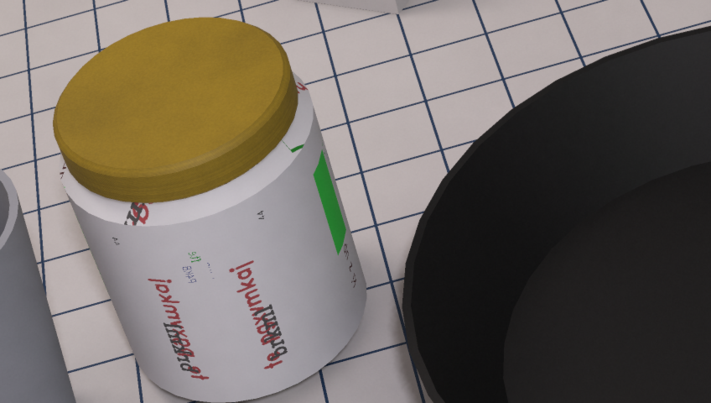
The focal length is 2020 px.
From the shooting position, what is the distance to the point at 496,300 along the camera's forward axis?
0.706 m

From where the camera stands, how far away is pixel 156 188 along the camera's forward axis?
644 millimetres

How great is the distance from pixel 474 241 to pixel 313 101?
148mm

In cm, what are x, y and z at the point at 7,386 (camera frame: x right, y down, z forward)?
(-11.5, 6.1, 66.8)

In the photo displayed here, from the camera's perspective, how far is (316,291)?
0.690m

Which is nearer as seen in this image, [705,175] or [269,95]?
[269,95]

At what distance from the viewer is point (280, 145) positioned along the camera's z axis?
66.0 centimetres

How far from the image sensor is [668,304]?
69.7 cm

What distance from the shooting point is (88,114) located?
2.193ft

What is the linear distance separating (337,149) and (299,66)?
6.1cm

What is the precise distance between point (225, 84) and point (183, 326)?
0.084 meters

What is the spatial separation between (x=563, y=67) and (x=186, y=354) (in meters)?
0.214

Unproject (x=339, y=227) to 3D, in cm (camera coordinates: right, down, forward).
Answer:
(-0.6, 0.9, 69.8)

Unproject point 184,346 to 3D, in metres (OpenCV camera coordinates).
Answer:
(-0.059, 0.049, 0.689)

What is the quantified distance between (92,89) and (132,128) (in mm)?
30

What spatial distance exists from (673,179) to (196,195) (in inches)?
7.61

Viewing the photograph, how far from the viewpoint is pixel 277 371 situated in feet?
2.290

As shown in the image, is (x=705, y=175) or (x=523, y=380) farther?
(x=705, y=175)

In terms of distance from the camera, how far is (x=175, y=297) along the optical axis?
0.672 metres

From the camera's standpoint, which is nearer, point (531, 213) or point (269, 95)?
point (269, 95)

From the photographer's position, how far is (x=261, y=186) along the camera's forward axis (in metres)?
0.652
